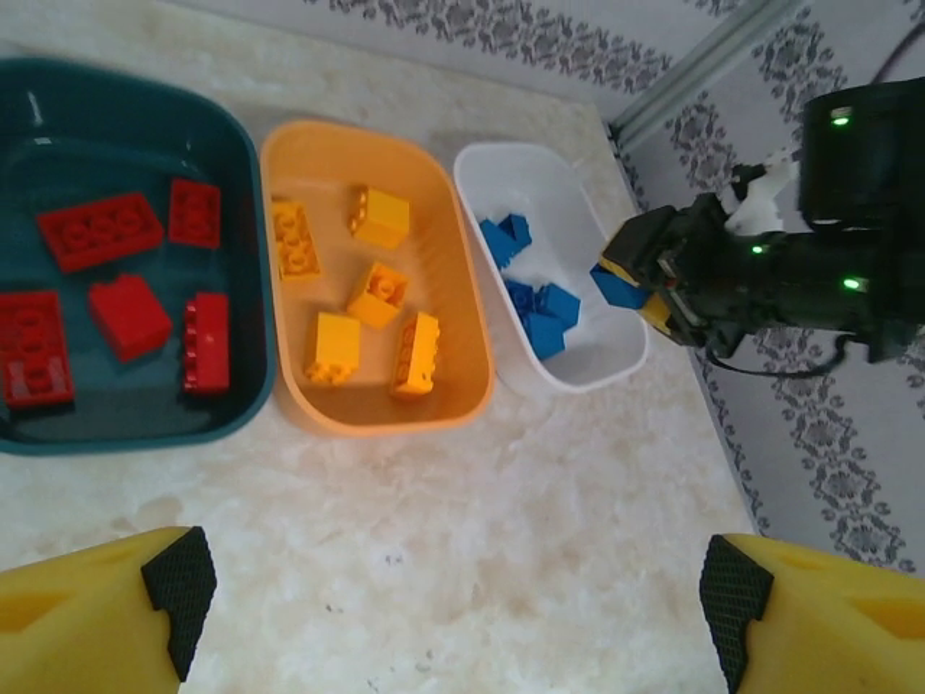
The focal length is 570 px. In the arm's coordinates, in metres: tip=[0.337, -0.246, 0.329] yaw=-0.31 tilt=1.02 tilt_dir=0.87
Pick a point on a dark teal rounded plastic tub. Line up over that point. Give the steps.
Dark teal rounded plastic tub: at (116, 441)
Spot straight below the gripper: (171, 604)
Offset right in the image ~ -0.051 m
Offset up in the image ~ 0.074 m
Image right, in the arm's axes = (cos(yaw), sin(yaw)) = (cos(-0.31), sin(-0.31)) = (0.952, -0.305)
Image up, in the arm's axes = (-sin(yaw), cos(yaw)) = (0.305, 0.952)
Move = offset right * image right + offset up * image up = -0.051 * (0.952, -0.305) + 0.074 * (0.305, 0.952) = (-0.026, 0.086) m
Goal = tip + move = (0.337, -0.246) + (-0.026, 0.086) = (0.311, -0.160) m
Length of the move = sqrt((-0.026)**2 + 0.086**2) = 0.090 m
Already lined up (within 0.02 m)? 0.090 >= 0.02, so no
